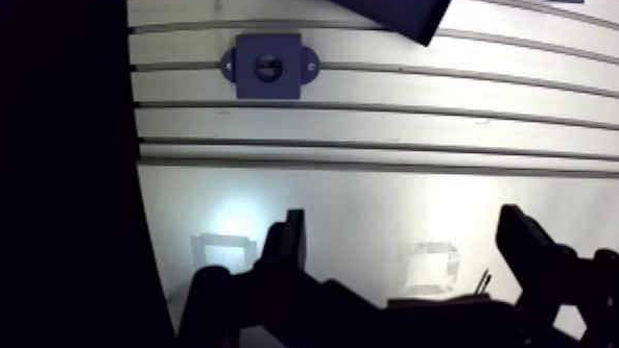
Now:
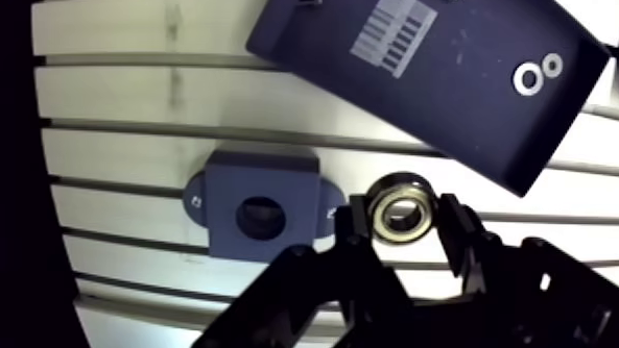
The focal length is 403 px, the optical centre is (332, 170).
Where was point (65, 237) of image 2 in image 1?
[136, 110]
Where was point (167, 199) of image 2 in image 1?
[210, 70]
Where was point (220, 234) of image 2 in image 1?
[243, 82]
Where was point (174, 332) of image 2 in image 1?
[206, 174]
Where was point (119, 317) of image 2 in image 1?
[169, 167]
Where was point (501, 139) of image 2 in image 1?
[412, 15]
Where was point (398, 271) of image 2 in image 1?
[359, 111]
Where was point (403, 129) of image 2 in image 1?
[348, 8]
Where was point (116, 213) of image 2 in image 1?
[175, 84]
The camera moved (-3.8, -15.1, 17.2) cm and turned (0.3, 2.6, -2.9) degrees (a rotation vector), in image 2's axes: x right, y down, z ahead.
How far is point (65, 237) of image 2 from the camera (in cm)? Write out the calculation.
In image 1: (136, 110)
Lens distortion: too large to triangulate
Depth by eye ≈ 29.6 cm
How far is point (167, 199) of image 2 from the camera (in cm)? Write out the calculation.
In image 1: (210, 70)
Lens distortion: too large to triangulate
Depth by eye ≈ 28.5 cm
